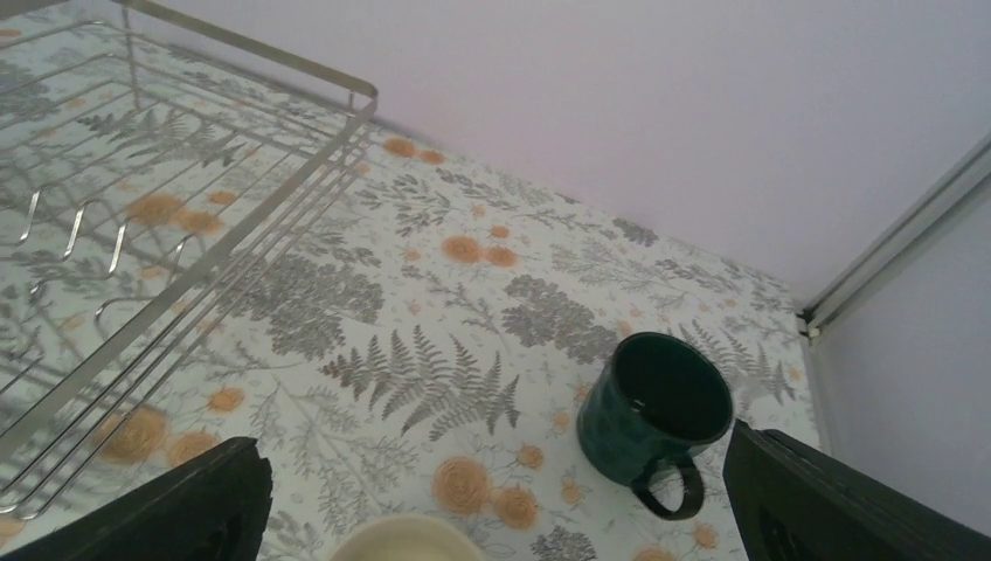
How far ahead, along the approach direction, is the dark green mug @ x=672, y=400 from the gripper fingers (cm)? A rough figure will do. 25
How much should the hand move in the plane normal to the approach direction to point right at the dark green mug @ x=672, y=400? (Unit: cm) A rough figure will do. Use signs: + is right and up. 13, -18
